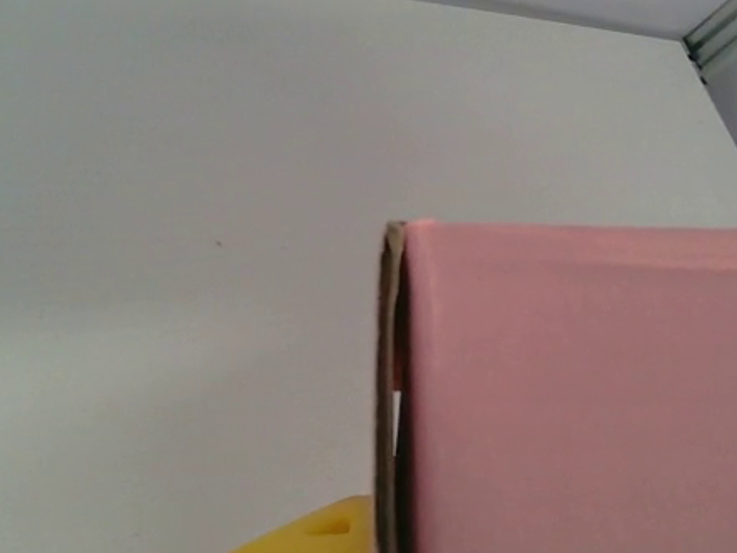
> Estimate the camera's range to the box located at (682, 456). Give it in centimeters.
5
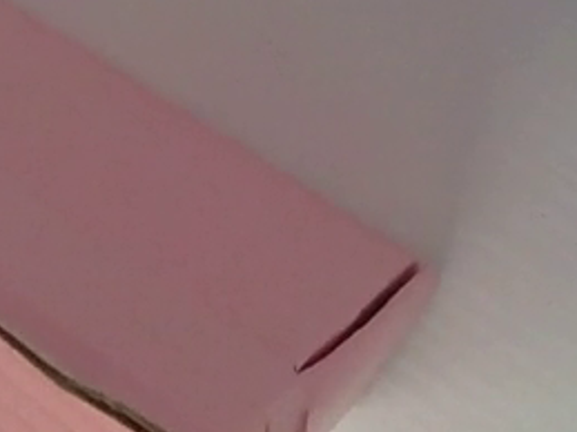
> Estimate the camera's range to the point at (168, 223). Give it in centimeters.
14
